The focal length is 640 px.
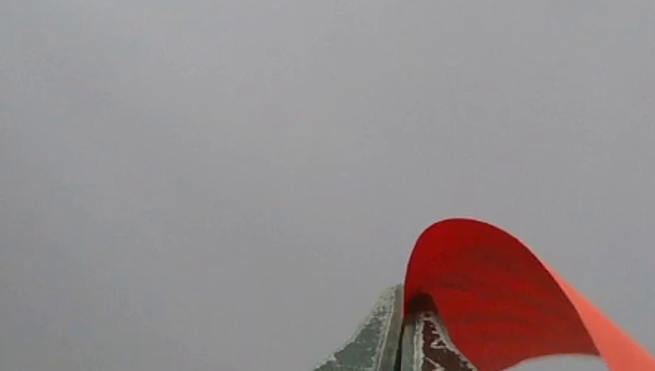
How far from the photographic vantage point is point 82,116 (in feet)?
2.453

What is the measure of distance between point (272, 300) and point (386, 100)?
10.79 inches

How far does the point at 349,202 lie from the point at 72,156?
30.5cm

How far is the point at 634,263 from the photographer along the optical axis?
2.545 ft

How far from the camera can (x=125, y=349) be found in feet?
2.591

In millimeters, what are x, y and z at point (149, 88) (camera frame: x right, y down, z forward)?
(-187, -104, 742)

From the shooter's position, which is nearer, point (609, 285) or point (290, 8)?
point (290, 8)

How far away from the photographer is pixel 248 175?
0.756 metres

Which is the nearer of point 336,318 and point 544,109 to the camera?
point 544,109

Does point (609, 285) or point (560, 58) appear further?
point (609, 285)

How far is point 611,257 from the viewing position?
771 millimetres

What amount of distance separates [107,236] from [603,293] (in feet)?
1.984

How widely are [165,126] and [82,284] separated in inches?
8.06

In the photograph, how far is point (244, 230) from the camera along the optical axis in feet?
2.518

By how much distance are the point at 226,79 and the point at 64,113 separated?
0.174 m

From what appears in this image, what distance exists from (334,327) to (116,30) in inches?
16.20

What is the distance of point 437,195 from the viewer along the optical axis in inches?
29.76

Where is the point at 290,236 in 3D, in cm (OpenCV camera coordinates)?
(-4.0, 6.1, 76.9)

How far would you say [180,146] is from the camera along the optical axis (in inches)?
29.60

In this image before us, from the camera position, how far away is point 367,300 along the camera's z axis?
784 millimetres

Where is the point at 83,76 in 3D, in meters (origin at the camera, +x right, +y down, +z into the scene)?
(-0.253, -0.114, 0.741)
